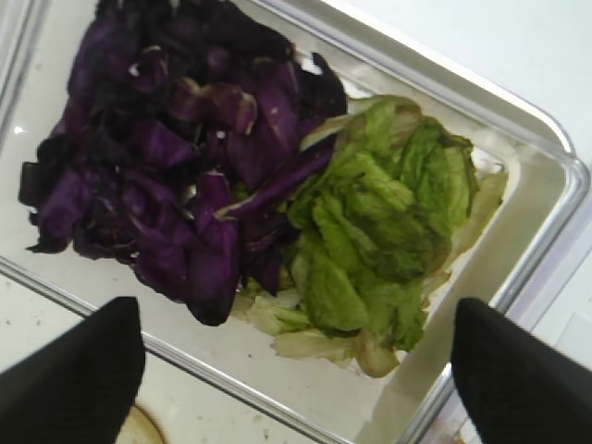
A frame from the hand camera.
Q: With 10 centimetres more along my pointing direction, would I still be short of the tray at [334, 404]? Return a boolean.
A: False
Q: To point directly at the tray, which way does the arm need to shift in the wrist camera view, upward or downward?
A: down
Q: Could you tell me how far to the left or right the tray is from the fingers (cm)? A rough figure will do. Just the number. Use signs: + is right.
A: 2
